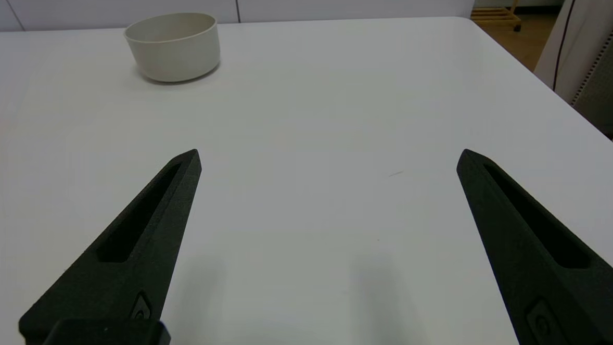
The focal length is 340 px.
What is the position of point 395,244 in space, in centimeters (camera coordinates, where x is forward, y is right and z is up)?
(24.4, 6.4, -5.2)

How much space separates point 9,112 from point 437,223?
0.505 m

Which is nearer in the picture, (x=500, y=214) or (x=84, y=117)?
(x=500, y=214)

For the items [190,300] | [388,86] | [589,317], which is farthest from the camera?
[388,86]

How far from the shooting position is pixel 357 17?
25.60 inches

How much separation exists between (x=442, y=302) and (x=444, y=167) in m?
0.138

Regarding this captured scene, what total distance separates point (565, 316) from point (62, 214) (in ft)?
1.066

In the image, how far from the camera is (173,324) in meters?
0.199

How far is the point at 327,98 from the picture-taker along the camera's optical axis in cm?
41.5

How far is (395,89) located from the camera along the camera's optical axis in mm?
427

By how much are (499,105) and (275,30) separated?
0.406 m

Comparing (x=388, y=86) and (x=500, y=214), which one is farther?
(x=388, y=86)

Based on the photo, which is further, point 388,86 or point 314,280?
point 388,86

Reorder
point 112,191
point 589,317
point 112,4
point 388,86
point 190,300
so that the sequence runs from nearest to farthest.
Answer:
point 589,317, point 190,300, point 112,191, point 388,86, point 112,4

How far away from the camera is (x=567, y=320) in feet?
0.241

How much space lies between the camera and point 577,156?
31.8cm

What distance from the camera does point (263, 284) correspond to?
221mm

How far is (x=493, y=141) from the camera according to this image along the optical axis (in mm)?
339

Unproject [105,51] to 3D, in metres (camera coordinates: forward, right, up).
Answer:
(0.564, -0.346, 0.208)

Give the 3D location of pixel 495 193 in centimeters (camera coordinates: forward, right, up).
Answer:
(10.5, 5.8, -0.7)

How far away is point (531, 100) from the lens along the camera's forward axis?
39.9cm

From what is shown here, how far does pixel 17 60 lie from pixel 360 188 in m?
0.621

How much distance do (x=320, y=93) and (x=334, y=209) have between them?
0.201 m
